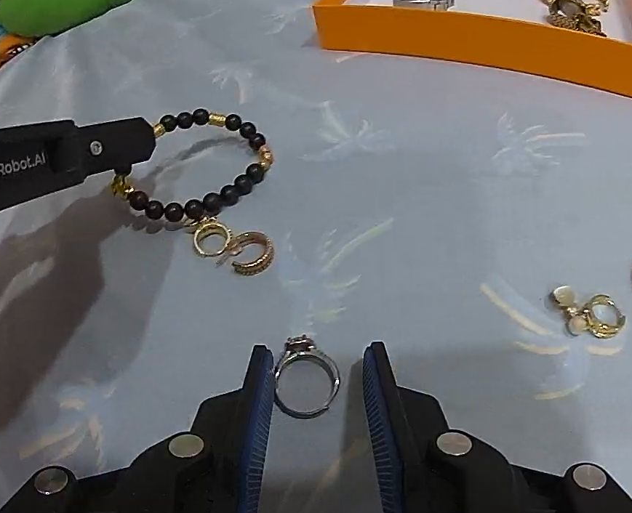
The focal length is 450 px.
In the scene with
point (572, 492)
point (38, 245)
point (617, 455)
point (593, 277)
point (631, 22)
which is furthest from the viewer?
point (631, 22)

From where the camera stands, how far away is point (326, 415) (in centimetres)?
12.3

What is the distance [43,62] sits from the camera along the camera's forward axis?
390 millimetres

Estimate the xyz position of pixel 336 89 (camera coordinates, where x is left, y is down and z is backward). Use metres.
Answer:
(-0.011, -0.088, -0.228)

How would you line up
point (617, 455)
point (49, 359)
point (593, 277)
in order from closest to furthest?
point (617, 455)
point (593, 277)
point (49, 359)

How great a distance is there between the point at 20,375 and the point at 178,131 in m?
0.149

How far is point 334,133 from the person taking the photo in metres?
0.204

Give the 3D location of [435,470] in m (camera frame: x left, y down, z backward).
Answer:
(-0.022, 0.039, -0.074)

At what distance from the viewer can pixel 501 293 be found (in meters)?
0.136

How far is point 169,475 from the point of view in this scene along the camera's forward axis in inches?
2.70

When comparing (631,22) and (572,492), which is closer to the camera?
(572,492)

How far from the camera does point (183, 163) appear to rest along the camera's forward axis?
0.210m

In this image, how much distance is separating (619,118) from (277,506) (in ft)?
0.725

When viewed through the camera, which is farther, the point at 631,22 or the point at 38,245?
the point at 631,22

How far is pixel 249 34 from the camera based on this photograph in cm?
29.9

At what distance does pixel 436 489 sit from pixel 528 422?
0.055m

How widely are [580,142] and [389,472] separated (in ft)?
0.554

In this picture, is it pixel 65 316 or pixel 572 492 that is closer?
pixel 572 492

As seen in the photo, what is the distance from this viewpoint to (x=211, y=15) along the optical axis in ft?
1.119

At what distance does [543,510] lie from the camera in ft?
0.211

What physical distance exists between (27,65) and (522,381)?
535 millimetres

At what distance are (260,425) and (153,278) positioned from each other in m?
0.095

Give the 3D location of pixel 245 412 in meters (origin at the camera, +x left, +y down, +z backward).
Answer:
(0.015, 0.033, -0.091)
